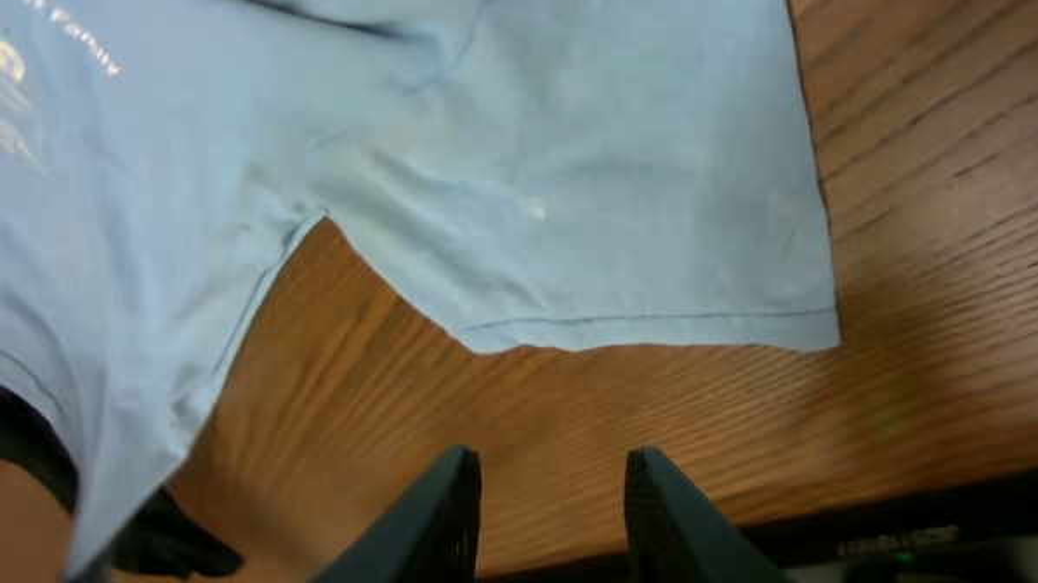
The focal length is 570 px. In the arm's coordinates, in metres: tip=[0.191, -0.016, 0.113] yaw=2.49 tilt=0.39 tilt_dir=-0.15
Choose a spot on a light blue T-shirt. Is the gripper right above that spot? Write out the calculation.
Light blue T-shirt: pixel (530, 115)
Going straight down, the gripper lands at: (675, 175)
Error right in the image ≈ -0.052 m
Error up in the image ≈ 0.013 m
Image right, in the arm's axes = (cos(yaw), sin(yaw)) = (cos(2.49), sin(2.49)) = (-0.795, 0.606)
Image up, in the arm's axes = (-sin(yaw), cos(yaw)) = (-0.606, -0.795)
Move = error right × image right + error up × image up = -0.052 × (-0.795, 0.606) + 0.013 × (-0.606, -0.795) = (0.033, -0.042) m
Target = tip + move = (0.191, -0.016) + (0.033, -0.042) = (0.224, -0.058) m
Length of the move = √(0.033² + (-0.042)²) = 0.053 m
Lined up (within 0.02 m)? 0.053 ≥ 0.02, so no
